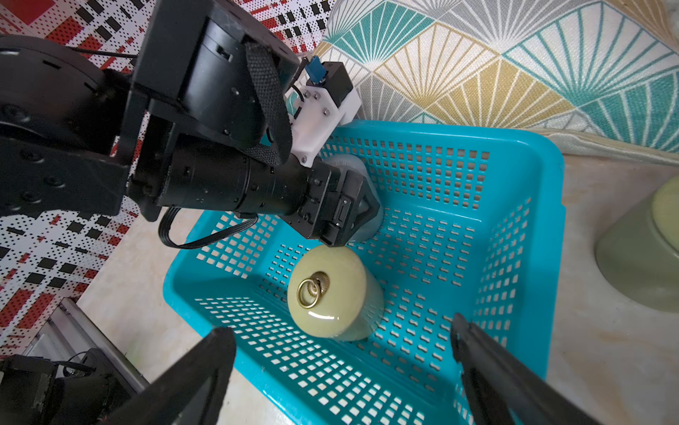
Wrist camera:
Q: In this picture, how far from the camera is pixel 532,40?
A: About 201 millimetres.
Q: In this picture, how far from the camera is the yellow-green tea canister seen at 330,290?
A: About 214 millimetres.
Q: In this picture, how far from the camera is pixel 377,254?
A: About 311 millimetres.
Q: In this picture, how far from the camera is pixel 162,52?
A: About 118 millimetres.
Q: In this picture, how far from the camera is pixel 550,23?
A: About 196 millimetres.
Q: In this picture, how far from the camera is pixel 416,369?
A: About 239 millimetres.
